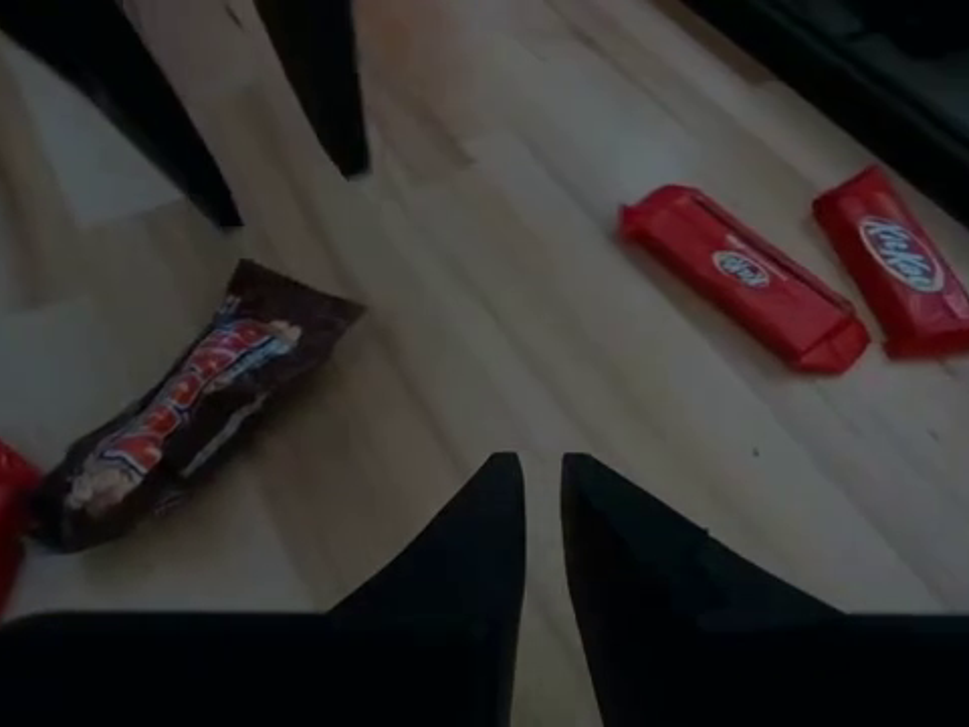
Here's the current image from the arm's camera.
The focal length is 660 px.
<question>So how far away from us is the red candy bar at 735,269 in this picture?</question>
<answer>It's about 22.1 centimetres away.</answer>
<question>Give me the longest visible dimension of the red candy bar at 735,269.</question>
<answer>Looks like 9.0 centimetres.</answer>
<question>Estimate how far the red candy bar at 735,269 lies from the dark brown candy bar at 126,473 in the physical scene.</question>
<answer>Just about 19.1 centimetres.</answer>
